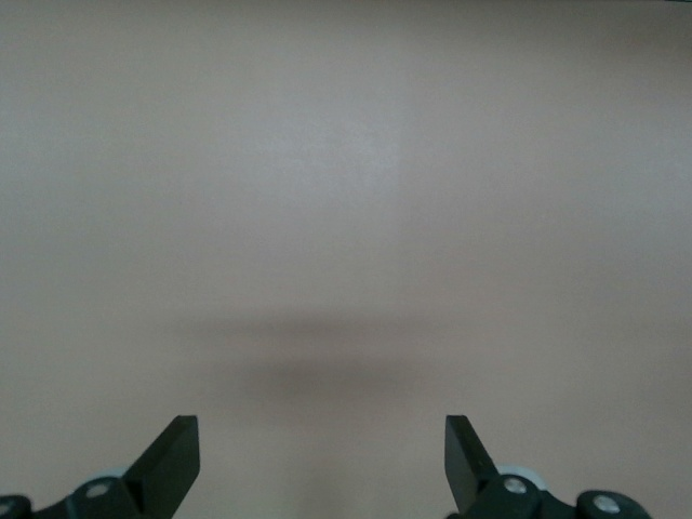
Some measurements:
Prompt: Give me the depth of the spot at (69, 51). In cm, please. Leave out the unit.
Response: 54.4

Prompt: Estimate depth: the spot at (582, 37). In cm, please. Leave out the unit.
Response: 57.0

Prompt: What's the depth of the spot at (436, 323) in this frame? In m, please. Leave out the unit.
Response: 0.622

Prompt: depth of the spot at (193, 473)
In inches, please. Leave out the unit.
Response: 5.9

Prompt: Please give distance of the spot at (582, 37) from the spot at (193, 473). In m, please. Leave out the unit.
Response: 0.683

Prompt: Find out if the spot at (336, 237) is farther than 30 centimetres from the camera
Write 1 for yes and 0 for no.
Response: 1

